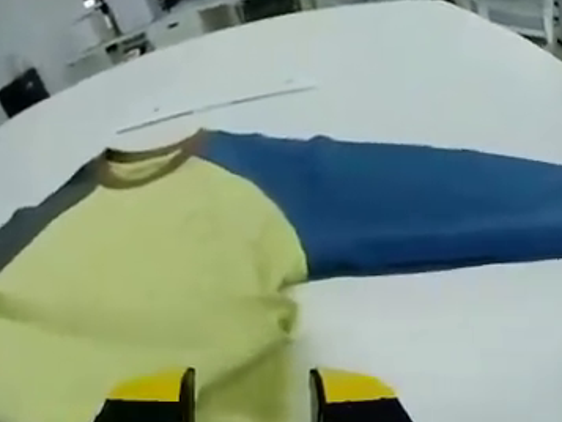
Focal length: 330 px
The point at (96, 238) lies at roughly 25.8 centimeters from the camera.
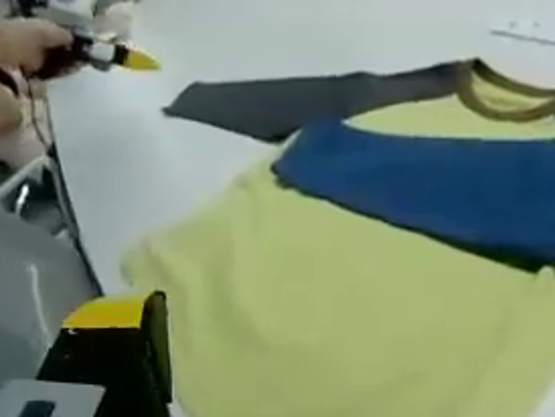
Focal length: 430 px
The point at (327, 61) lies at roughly 59.1 centimeters from the camera.
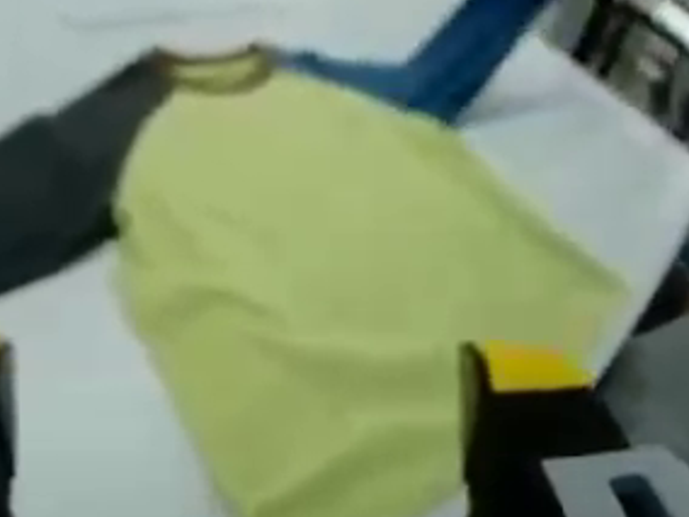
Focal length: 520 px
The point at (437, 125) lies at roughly 50.9 centimeters from the camera.
